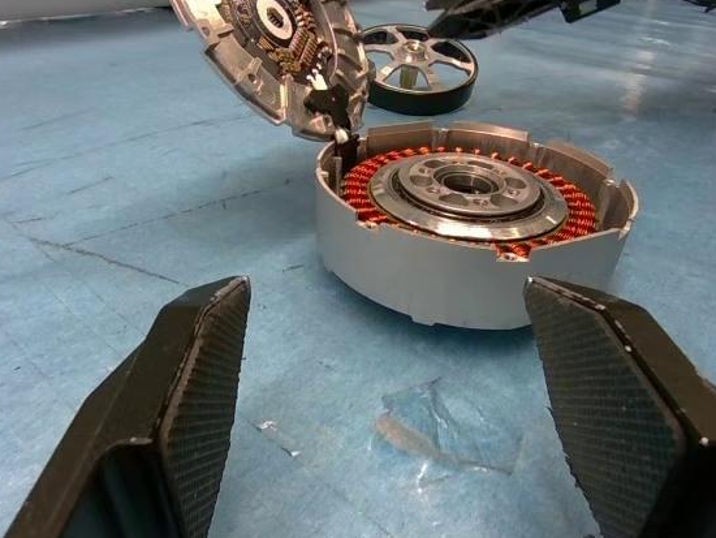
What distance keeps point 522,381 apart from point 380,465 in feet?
0.147

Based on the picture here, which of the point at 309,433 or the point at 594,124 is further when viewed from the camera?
the point at 594,124

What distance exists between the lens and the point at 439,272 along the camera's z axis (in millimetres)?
125

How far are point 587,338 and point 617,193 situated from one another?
9.0 centimetres

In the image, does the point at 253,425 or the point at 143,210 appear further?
the point at 143,210

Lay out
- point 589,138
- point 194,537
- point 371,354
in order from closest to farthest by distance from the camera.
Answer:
point 194,537, point 371,354, point 589,138

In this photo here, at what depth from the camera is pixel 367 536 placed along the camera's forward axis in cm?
9.8

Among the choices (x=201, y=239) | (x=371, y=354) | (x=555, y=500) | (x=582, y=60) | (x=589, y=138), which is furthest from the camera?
(x=582, y=60)

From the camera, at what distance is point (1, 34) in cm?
44.0

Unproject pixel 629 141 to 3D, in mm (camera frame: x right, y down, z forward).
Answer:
(147, -69, 276)

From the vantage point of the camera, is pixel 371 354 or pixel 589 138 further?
pixel 589 138

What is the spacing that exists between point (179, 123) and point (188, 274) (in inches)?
5.74

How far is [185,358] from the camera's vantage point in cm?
7.2

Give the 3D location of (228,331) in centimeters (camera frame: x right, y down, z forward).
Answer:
(-2.5, 1.2, 9.7)

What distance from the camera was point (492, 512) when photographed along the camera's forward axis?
103mm

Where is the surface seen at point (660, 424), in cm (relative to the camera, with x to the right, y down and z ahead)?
(3.8, 1.9, 6.5)

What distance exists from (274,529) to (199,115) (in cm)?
24.7

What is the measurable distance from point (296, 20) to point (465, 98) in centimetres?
15.5

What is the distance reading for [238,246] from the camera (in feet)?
0.580

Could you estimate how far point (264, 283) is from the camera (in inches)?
6.31

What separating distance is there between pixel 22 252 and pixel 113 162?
0.248 ft

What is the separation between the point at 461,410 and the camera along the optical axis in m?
0.123

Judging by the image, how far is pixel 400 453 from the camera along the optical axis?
0.113 meters
